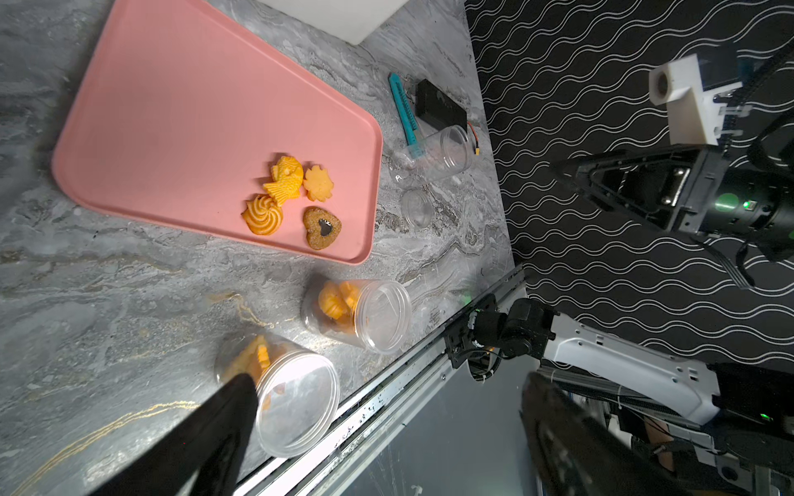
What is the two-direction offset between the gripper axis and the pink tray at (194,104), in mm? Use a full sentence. Aligning the claw with the pink tray at (194,104) in the gripper's frame takes 192 millimeters to the left and 72 millimeters up.
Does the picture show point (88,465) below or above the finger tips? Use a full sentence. Point (88,465) appears below the finger tips in the picture.
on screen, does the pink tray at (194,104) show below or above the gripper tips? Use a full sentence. The pink tray at (194,104) appears above the gripper tips in the image.
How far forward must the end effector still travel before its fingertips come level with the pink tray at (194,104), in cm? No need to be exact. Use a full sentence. In the gripper's forward direction, the gap from the tips to the pink tray at (194,104) measures 23 centimeters.
